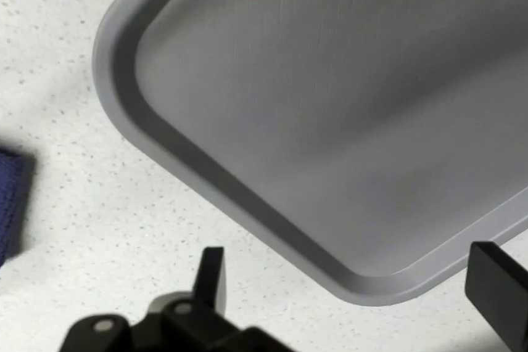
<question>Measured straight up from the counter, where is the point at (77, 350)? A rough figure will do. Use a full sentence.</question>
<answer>Relative to the counter, the height of the point at (77, 350) is 20 cm.</answer>
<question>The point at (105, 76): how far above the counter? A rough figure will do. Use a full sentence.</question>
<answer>Relative to the counter, the height of the point at (105, 76) is 2 cm.</answer>
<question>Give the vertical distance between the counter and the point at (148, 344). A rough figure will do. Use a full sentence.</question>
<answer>Relative to the counter, the height of the point at (148, 344) is 20 cm.</answer>
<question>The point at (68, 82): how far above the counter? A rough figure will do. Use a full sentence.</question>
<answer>Measured up from the counter, the point at (68, 82) is at 0 cm.</answer>
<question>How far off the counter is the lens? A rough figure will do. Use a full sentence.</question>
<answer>The lens's height over the counter is 27 cm.</answer>
